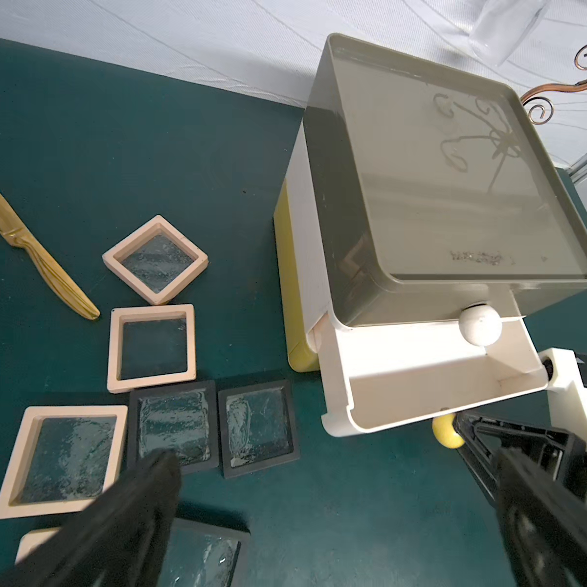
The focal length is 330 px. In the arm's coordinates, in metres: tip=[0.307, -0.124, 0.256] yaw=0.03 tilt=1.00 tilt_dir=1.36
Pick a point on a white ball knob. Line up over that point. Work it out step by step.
White ball knob: pixel (479, 326)
Spot straight below the gripper: (247, 474)
Gap right in the picture ~ 0.124 m
Gap up in the picture ~ 0.081 m
Picture right, in the arm's axes = (cos(yaw), sin(yaw)) = (cos(0.03), sin(0.03)) = (1.000, 0.030)
Picture up, in the arm's axes = (-sin(yaw), cos(yaw)) = (-0.030, 1.000)
Move = gap right * picture right + gap up * picture up = 0.124 * (1.000, 0.030) + 0.081 * (-0.030, 1.000) = (0.122, 0.085) m
Goal = tip + move = (0.307, -0.124) + (0.122, 0.085) = (0.429, -0.039) m
Distance to move = sqrt(0.122**2 + 0.085**2) = 0.149 m
Lined up already (within 0.02 m)? 0.149 >= 0.02, so no
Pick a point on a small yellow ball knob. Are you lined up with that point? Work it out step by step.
Small yellow ball knob: pixel (445, 434)
Spot straight below the gripper: (247, 474)
Gap right in the picture ~ 0.143 m
Gap up in the picture ~ 0.026 m
Picture right, in the arm's axes = (cos(yaw), sin(yaw)) = (cos(0.03), sin(0.03)) = (1.000, 0.030)
Picture up, in the arm's axes = (-sin(yaw), cos(yaw)) = (-0.030, 1.000)
Move = gap right * picture right + gap up * picture up = 0.143 * (1.000, 0.030) + 0.026 * (-0.030, 1.000) = (0.142, 0.030) m
Goal = tip + move = (0.307, -0.124) + (0.142, 0.030) = (0.449, -0.094) m
Distance to move = sqrt(0.142**2 + 0.030**2) = 0.145 m
Lined up (within 0.02 m)? 0.145 >= 0.02, so no
